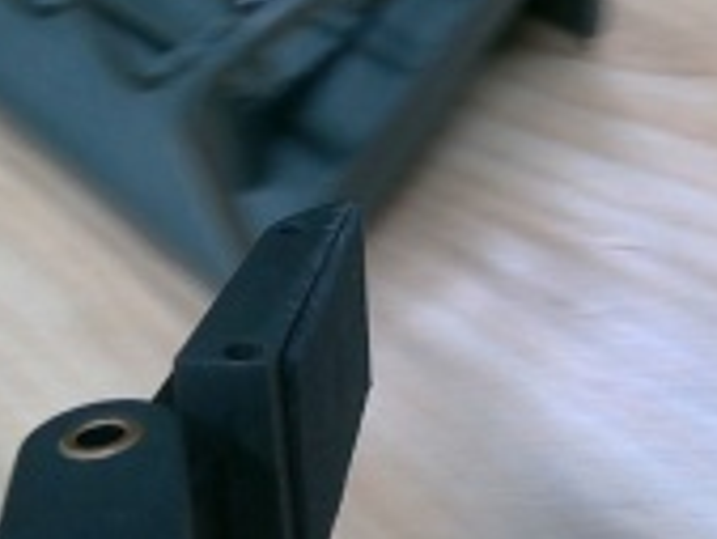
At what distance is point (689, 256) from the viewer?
0.157 m

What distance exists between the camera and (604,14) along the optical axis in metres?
0.181

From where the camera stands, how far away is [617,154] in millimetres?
172

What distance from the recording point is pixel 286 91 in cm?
16.0

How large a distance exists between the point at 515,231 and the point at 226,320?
9.7cm

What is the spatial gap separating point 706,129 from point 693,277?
0.114 ft

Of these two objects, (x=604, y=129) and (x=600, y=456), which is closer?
(x=600, y=456)

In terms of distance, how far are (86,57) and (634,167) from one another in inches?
4.01

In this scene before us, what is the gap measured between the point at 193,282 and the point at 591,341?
0.073 m

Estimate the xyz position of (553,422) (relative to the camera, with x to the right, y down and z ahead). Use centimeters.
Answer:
(3.2, 2.4, 14.6)

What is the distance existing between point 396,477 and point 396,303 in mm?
32

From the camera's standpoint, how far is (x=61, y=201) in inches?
7.55

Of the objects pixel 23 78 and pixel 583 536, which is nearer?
pixel 583 536

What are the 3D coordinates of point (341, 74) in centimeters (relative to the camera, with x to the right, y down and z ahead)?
(-0.2, -3.3, 15.7)

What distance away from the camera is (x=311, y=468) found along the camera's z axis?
7.7 centimetres

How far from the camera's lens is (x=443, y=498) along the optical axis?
143 mm

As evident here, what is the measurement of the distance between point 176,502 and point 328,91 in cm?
10.4

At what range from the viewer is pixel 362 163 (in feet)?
0.501

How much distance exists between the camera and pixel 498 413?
149 mm

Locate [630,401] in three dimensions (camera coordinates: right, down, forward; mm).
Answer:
(44, 21, 145)
